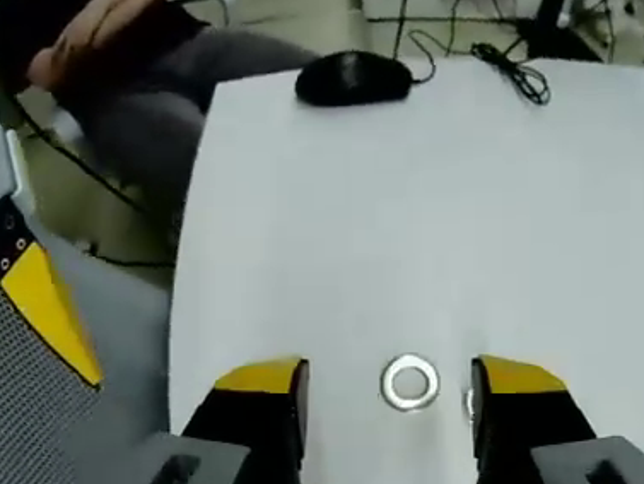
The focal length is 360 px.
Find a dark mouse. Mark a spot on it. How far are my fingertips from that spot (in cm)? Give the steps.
Where the fingertips would meet: pixel (408, 348), depth ≈ 12.8 cm
Dark mouse: pixel (352, 77), depth ≈ 32.8 cm
Ahead = object depth − fingertip depth = 32.8 − 12.8 = 20.0 cm
Right of the fingertips ≈ -3.5 cm
Down from the fingertips ≈ -17.1 cm
Distance = √(ahead² + right² + down²) = √(20.0² + (-3.5)² + (-17.1)²) = 26.5 cm
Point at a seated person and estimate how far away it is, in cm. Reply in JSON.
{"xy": [96, 14], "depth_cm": 54.7}
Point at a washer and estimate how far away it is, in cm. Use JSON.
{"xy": [409, 383], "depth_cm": 20.2}
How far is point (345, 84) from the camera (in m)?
0.328
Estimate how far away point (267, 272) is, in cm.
24.7
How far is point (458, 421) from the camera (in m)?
0.188
